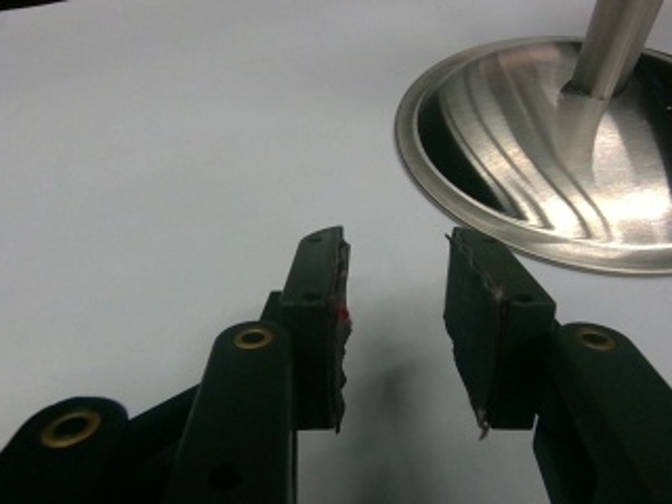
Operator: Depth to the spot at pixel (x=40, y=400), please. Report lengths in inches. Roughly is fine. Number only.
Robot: 5
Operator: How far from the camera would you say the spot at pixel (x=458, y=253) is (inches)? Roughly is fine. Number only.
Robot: 4
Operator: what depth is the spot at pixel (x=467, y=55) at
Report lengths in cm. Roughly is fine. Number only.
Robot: 21
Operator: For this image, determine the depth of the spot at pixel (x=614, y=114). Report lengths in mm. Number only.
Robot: 164
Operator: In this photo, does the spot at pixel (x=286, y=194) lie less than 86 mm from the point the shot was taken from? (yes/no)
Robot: No
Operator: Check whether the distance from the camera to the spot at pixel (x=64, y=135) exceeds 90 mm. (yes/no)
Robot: Yes
